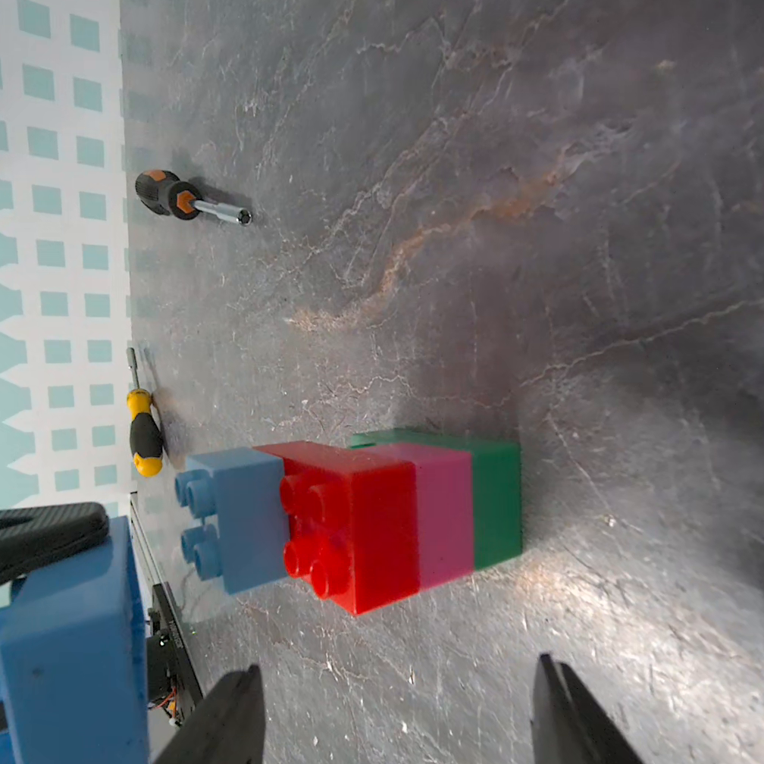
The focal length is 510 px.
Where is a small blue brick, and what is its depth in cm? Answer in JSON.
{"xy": [229, 484], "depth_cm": 13.3}
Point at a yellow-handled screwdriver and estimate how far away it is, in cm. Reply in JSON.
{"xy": [148, 443], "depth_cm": 55.5}
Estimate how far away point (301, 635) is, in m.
0.297
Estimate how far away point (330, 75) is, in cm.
22.0
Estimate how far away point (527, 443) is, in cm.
14.7
